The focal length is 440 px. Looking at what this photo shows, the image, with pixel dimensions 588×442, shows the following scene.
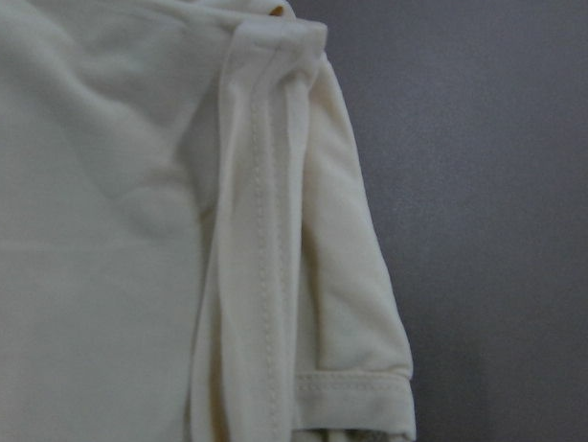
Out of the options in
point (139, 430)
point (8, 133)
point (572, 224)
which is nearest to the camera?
point (139, 430)

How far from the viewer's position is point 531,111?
0.649ft

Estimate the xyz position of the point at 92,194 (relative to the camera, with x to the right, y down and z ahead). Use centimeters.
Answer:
(-7.3, -1.0, 16.1)

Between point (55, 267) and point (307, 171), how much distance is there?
96 mm

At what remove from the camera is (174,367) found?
0.149 metres

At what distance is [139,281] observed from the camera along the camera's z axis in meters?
0.156

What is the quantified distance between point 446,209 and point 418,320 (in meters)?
0.047

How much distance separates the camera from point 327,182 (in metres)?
0.168

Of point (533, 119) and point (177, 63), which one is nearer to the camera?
point (177, 63)

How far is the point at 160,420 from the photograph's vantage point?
144 mm

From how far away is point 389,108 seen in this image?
18.9 cm

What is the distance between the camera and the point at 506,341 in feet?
0.553

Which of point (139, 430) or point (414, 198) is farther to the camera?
point (414, 198)

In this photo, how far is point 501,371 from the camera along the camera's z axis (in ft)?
0.543

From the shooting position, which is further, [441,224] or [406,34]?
[406,34]

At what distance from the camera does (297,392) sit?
0.148m

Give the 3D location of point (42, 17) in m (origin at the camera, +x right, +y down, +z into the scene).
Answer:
(-0.097, -0.079, 0.172)

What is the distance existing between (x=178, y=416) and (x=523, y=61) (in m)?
0.208

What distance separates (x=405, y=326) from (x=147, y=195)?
0.108 meters

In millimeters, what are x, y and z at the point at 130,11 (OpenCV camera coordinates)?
(-64, -82, 173)

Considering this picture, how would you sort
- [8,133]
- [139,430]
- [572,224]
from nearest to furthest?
1. [139,430]
2. [8,133]
3. [572,224]

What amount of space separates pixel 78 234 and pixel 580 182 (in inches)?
8.09

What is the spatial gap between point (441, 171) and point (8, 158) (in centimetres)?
16.6
